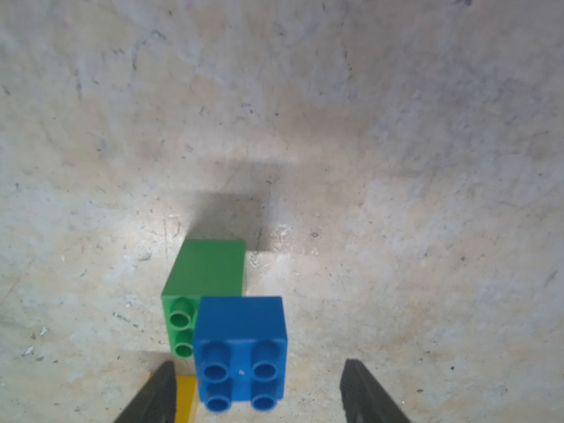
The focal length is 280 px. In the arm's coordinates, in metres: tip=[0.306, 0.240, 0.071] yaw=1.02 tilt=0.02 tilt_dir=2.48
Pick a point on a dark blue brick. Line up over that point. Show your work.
Dark blue brick: at (240, 352)
Spot straight below the gripper: (265, 366)
Gap right in the picture ≈ -0.008 m
Gap up in the picture ≈ 0.004 m
Picture right, in the arm's axes = (cos(yaw), sin(yaw)) = (cos(1.02), sin(1.02)) = (0.523, 0.852)
Picture up, in the arm's axes = (-sin(yaw), cos(yaw)) = (-0.852, 0.523)
Move = gap right × picture right + gap up × picture up = -0.008 × (0.523, 0.852) + 0.004 × (-0.852, 0.523) = (-0.008, -0.005) m
Target = tip + move = (0.306, 0.240) + (-0.008, -0.005) = (0.298, 0.235) m
Length of the move = √((-0.008)² + (-0.005)²) = 0.009 m
Lined up before the move (within 0.02 m)? 0.009 < 0.02, so yes
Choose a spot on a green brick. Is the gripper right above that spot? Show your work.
Green brick: at (205, 275)
Spot straight below the gripper: (265, 366)
Gap right in the picture ≈ -0.027 m
Gap up in the picture ≈ 0.011 m
Picture right, in the arm's axes = (cos(yaw), sin(yaw)) = (cos(1.02), sin(1.02)) = (0.523, 0.852)
Picture up, in the arm's axes = (-sin(yaw), cos(yaw)) = (-0.852, 0.523)
Move = gap right × picture right + gap up × picture up = -0.027 × (0.523, 0.852) + 0.011 × (-0.852, 0.523) = (-0.023, -0.017) m
Target = tip + move = (0.306, 0.240) + (-0.023, -0.017) = (0.283, 0.223) m
Length of the move = √((-0.023)² + (-0.017)²) = 0.029 m
Lined up (within 0.02 m)? 0.029 ≥ 0.02, so no
